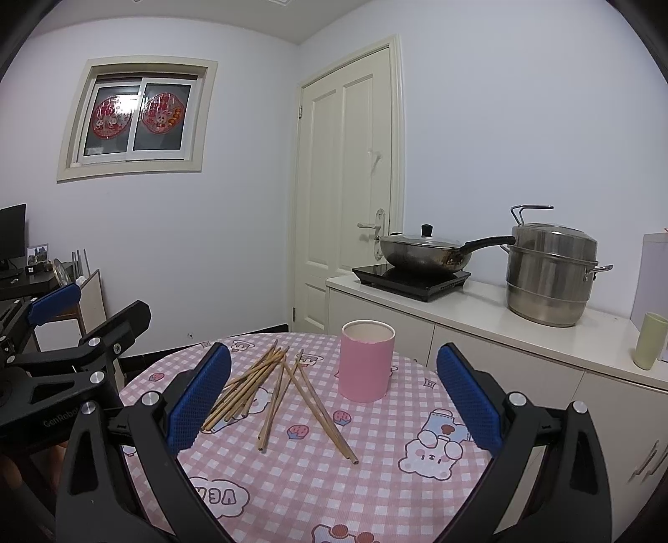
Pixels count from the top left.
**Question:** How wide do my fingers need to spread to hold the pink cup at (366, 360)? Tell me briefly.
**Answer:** The pink cup at (366, 360) has a width of 77 mm.

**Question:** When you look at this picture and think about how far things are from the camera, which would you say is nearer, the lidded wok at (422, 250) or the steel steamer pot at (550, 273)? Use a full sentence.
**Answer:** Between the lidded wok at (422, 250) and the steel steamer pot at (550, 273), the one more in the foreground is the steel steamer pot.

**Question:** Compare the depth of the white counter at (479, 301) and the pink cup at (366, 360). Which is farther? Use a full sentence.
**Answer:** Of the white counter at (479, 301) and the pink cup at (366, 360), the one sitting further away is the white counter.

